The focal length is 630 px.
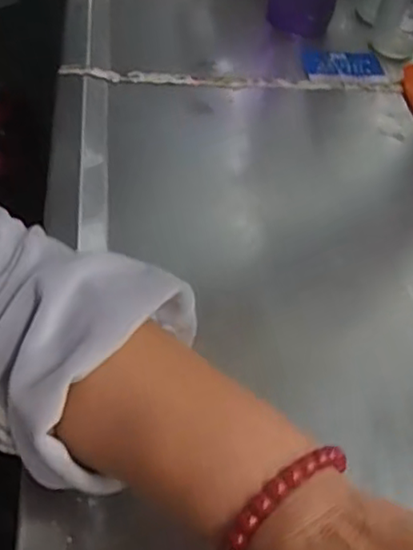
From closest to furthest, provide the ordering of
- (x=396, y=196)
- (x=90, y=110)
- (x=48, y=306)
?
1. (x=48, y=306)
2. (x=90, y=110)
3. (x=396, y=196)

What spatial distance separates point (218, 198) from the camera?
0.64 metres

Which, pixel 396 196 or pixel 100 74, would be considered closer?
pixel 100 74

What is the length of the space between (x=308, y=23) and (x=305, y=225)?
0.714 ft

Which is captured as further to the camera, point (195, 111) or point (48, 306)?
point (195, 111)

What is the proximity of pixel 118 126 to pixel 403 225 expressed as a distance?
0.31 metres

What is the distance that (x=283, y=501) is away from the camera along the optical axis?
0.23 meters

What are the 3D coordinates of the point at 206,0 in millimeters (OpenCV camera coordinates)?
(1, -318, 722)

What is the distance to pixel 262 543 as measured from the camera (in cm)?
22.5

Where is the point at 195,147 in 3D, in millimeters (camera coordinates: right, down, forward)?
(-10, -120, 591)

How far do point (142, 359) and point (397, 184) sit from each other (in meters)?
0.45

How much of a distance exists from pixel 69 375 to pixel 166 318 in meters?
0.07

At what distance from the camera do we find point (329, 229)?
67.2cm

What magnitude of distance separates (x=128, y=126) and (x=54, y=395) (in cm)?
34.7

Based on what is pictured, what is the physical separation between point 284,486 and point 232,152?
418 millimetres

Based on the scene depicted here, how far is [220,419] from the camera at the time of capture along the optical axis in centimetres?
25.0

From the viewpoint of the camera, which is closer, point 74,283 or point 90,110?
point 74,283

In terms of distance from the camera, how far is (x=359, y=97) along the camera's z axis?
0.61m

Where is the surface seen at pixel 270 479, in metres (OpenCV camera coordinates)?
(0.024, 0.075, 0.237)

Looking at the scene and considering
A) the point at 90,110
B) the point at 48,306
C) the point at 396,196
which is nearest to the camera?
the point at 48,306

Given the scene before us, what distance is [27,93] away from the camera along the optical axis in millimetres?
866

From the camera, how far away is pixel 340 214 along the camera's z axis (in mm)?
661

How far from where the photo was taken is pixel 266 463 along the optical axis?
24.1 cm
